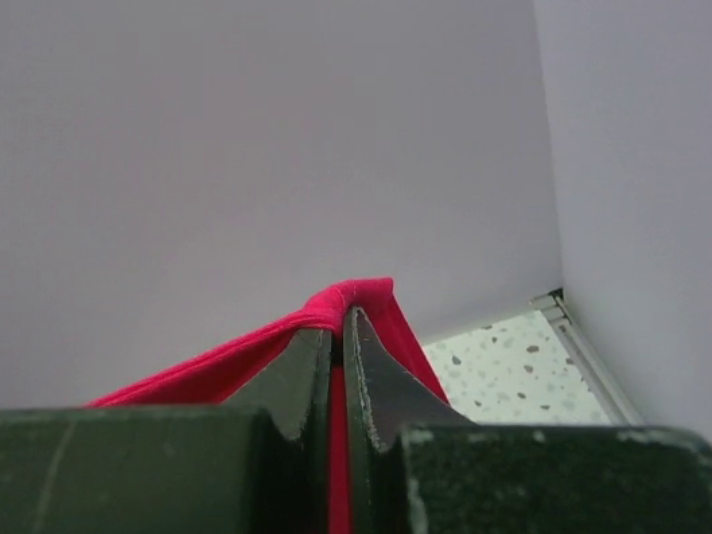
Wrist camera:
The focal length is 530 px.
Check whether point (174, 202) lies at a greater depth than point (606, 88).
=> Yes
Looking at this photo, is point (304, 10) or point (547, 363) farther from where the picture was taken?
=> Point (547, 363)
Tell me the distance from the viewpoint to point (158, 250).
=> 0.778 meters
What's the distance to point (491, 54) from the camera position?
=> 0.680 meters
